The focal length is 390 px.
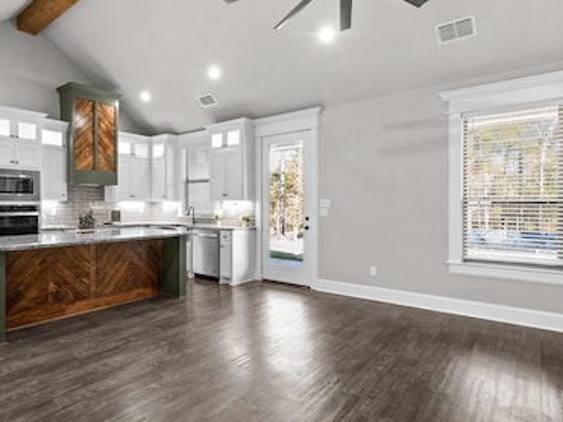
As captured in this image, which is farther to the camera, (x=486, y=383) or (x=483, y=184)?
(x=483, y=184)

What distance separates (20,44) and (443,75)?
6.20 metres

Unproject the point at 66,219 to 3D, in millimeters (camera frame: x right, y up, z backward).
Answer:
(-3746, -149, -6279)

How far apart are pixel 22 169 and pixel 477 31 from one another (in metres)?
5.98

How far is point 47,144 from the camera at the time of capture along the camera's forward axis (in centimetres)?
573

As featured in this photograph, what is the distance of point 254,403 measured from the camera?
262 centimetres

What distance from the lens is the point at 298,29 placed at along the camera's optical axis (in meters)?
4.65

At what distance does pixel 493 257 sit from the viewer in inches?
196

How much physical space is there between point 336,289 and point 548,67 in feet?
11.7

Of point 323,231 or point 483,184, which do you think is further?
point 323,231

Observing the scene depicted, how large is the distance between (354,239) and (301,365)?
275 cm

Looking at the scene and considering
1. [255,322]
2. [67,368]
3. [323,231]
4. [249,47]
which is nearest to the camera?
[67,368]

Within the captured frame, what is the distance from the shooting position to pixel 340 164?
582cm

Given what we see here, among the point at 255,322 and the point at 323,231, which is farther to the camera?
the point at 323,231

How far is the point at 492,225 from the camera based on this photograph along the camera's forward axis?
498 centimetres

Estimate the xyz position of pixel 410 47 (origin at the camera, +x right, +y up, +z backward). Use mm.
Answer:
(1405, 1856, -4648)

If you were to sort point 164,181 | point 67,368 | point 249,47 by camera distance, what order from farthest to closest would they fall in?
point 164,181
point 249,47
point 67,368

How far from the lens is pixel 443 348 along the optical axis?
386cm

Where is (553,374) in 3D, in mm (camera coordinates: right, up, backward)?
(2014, -1232, -3434)

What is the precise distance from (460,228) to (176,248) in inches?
137

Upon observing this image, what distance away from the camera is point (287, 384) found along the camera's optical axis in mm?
2912

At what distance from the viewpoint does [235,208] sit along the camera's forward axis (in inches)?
275

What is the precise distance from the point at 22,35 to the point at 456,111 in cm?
644
